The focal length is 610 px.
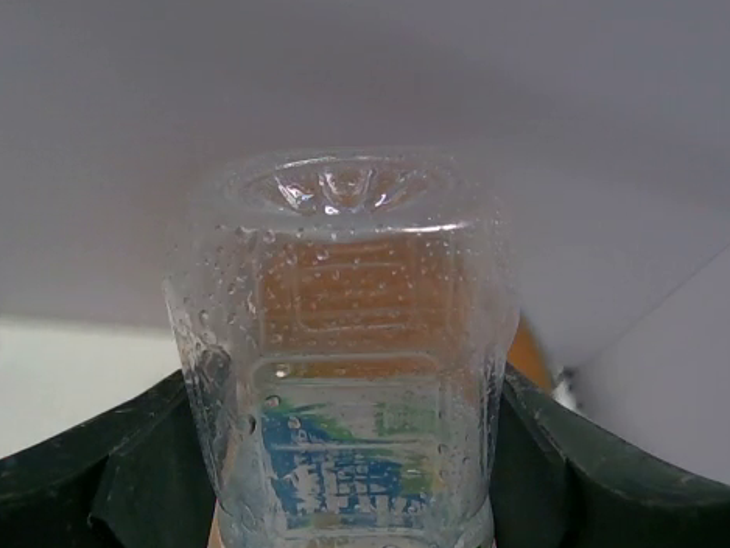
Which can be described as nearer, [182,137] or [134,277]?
[182,137]

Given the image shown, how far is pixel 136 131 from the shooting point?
0.463 metres

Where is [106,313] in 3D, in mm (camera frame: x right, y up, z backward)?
(-256, -40, -607)

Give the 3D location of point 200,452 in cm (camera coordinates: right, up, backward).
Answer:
(-3.3, -3.6, -12.3)

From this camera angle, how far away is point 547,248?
671 millimetres

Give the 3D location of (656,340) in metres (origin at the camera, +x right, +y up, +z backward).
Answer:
(0.386, -0.088, -0.796)

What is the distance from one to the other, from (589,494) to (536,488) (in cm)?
2.5

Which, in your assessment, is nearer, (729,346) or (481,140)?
(481,140)

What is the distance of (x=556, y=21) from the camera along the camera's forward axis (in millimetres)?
464

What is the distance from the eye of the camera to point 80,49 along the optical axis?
409mm

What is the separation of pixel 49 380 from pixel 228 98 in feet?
0.984

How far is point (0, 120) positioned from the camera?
436 millimetres

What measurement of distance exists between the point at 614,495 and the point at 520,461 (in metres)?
0.039

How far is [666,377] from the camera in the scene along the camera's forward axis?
2.536ft

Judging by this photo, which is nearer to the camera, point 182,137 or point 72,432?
point 72,432

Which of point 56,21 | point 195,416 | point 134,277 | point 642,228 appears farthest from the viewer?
point 642,228

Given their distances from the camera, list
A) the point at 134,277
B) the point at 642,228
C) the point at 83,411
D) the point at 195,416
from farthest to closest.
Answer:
the point at 642,228
the point at 134,277
the point at 83,411
the point at 195,416

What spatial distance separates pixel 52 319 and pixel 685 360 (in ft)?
2.384

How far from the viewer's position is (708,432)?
713 mm

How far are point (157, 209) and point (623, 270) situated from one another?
1.755ft

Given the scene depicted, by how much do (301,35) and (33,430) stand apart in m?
0.387

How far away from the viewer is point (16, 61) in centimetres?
40.7

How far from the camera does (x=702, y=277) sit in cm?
75.1
